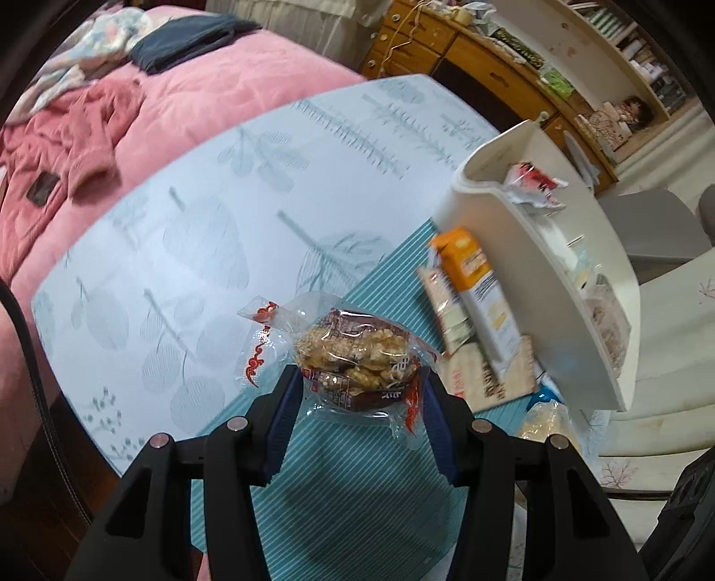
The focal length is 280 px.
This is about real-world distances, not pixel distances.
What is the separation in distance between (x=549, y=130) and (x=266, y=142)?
1.08 metres

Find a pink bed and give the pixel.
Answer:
(134, 125)

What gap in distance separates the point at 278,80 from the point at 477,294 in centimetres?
60.5

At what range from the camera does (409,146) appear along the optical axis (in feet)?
0.93

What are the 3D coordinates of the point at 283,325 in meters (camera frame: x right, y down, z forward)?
(-0.036, 0.011, 0.133)

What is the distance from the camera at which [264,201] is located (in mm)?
207

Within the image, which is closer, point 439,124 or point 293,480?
point 293,480

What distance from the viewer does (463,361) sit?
20.2 centimetres

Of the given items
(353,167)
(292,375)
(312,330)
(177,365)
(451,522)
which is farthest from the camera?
(353,167)

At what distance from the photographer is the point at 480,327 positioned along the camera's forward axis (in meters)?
0.19

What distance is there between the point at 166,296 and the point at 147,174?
0.32 meters

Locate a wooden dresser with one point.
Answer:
[469,63]

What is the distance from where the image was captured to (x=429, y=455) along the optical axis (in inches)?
7.44

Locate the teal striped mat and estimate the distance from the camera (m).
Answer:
(358,492), 0.166 m

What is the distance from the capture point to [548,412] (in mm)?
147

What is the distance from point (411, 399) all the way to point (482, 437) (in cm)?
6.0

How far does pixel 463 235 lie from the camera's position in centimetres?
20.5

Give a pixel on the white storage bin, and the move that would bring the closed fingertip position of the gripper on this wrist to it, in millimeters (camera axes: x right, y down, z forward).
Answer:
(572, 322), offset (187, -18, 53)

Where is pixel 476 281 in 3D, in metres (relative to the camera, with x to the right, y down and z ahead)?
(0.089, -0.016, 0.191)

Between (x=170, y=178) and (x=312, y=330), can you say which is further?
(x=170, y=178)

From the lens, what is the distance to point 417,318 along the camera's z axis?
219 millimetres
